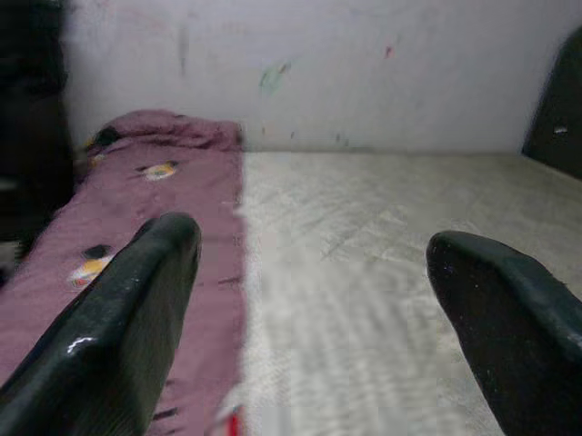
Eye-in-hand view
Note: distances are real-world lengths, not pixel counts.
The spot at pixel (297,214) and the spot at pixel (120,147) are 26.4 inches apart.
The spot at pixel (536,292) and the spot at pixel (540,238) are 43.0 inches apart.
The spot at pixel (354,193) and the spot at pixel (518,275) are 42.6 inches apart.
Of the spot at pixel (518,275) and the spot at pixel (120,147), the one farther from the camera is the spot at pixel (120,147).
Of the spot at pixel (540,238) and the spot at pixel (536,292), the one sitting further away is the spot at pixel (540,238).
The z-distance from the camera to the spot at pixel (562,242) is 37.6 inches.
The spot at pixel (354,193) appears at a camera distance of 44.9 inches.
